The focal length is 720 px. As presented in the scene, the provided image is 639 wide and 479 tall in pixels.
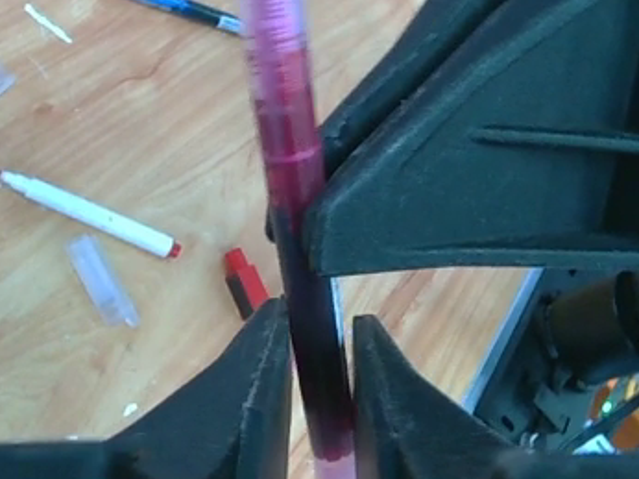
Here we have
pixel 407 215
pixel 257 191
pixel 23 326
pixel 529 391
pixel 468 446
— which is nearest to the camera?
pixel 468 446

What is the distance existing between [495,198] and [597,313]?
1.057 ft

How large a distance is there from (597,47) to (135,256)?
239 millimetres

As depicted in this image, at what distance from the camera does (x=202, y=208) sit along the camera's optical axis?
35.9 centimetres

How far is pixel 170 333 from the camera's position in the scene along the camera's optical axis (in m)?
0.325

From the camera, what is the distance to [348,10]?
18.96 inches

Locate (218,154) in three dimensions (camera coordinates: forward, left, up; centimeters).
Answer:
(37.7, 5.2, 4.4)

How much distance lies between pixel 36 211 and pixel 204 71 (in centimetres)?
12.8

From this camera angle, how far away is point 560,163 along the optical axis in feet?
0.463

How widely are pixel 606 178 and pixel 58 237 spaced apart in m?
0.236

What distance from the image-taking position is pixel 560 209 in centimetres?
14.5

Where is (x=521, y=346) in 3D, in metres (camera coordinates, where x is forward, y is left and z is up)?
(0.443, -0.124, -0.066)

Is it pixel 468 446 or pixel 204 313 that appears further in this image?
pixel 204 313

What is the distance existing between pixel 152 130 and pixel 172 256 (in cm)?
6.8

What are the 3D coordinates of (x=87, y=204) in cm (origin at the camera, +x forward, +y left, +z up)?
(31.6, 10.1, 1.5)

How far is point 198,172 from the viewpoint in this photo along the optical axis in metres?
0.365

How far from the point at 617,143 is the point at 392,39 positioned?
0.380m

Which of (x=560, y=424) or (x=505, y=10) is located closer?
(x=505, y=10)

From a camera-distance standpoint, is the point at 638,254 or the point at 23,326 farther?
the point at 23,326

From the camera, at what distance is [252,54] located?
107 millimetres

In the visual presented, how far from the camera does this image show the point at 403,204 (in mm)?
123

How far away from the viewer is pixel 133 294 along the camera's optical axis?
1.056ft

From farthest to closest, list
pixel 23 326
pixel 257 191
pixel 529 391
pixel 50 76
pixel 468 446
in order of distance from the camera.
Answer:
pixel 529 391
pixel 257 191
pixel 50 76
pixel 23 326
pixel 468 446
